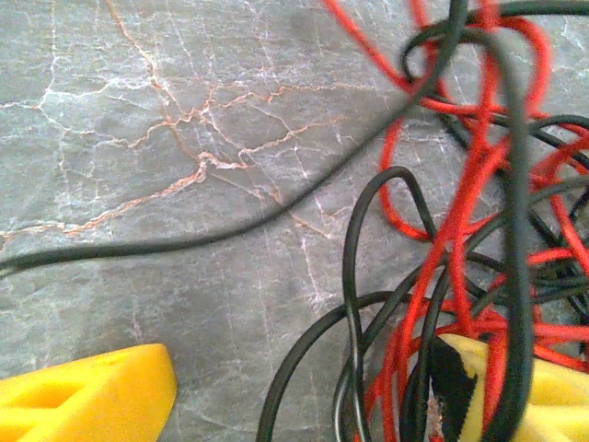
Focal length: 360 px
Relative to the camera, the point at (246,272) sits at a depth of 4.1 in.
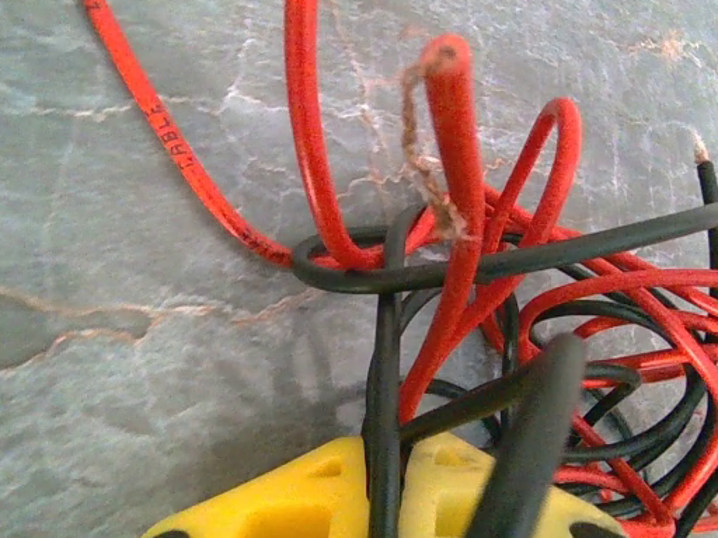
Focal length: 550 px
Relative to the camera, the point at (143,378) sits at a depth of 3.4 in.
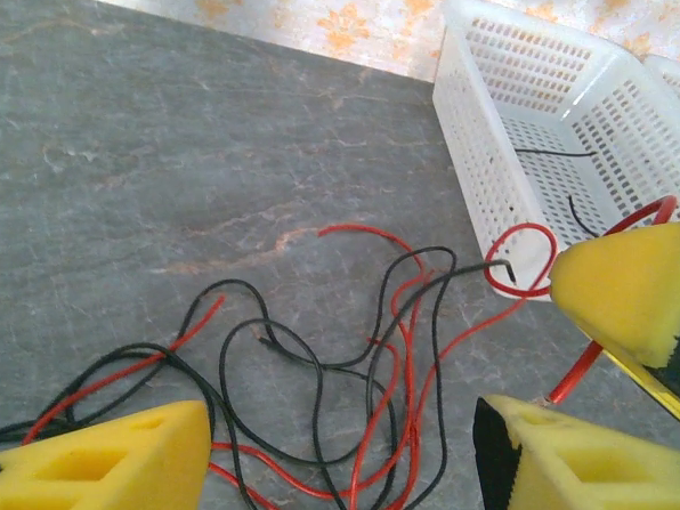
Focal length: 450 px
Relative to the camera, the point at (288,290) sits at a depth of 13.1 in.
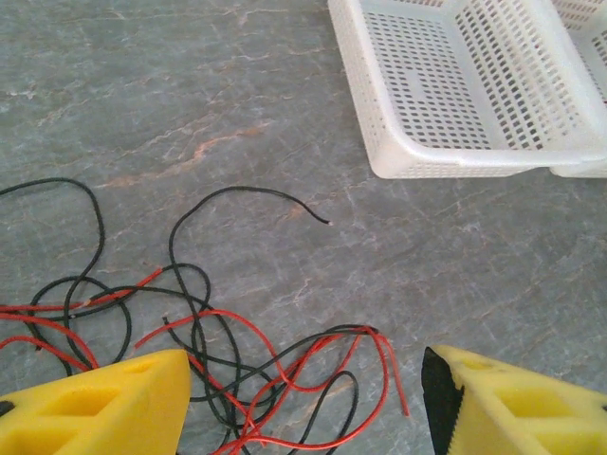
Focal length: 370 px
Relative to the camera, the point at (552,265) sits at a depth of 17.1 in.
